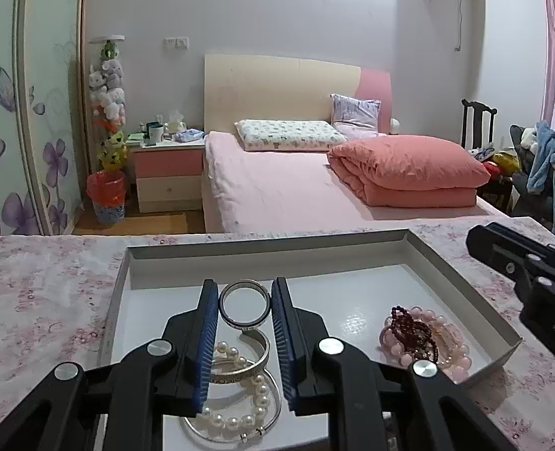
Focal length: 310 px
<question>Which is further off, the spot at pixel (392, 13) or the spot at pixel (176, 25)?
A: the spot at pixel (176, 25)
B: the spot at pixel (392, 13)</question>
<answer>B: the spot at pixel (392, 13)</answer>
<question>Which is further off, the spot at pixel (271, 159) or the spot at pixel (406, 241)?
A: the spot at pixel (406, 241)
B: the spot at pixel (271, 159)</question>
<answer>B: the spot at pixel (271, 159)</answer>
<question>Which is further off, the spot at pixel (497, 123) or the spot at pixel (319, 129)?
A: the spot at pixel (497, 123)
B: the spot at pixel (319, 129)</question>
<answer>A: the spot at pixel (497, 123)</answer>
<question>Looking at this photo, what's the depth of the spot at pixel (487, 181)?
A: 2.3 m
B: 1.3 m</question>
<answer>B: 1.3 m</answer>
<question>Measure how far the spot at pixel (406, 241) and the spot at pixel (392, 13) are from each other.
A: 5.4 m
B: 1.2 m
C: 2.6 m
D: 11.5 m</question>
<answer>C: 2.6 m</answer>
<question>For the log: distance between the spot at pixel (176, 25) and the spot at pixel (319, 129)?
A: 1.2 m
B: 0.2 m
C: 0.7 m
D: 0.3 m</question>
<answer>A: 1.2 m</answer>
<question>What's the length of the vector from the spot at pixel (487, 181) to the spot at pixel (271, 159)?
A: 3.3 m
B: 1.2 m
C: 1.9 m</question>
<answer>B: 1.2 m</answer>
